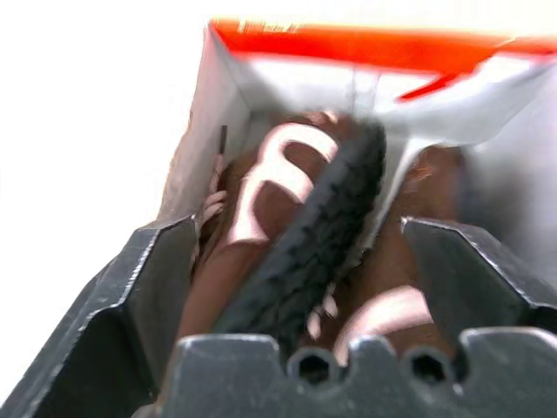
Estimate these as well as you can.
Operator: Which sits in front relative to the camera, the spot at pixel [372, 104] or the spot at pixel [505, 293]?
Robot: the spot at pixel [505, 293]
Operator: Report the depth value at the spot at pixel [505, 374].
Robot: 1.9 inches
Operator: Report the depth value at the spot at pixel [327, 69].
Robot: 6.4 inches
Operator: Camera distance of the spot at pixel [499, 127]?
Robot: 6.4 inches
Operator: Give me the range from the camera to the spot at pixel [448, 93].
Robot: 6.1 inches
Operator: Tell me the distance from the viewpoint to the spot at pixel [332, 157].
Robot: 5.8 inches
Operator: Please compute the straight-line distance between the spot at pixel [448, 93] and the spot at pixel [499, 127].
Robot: 1.3 inches
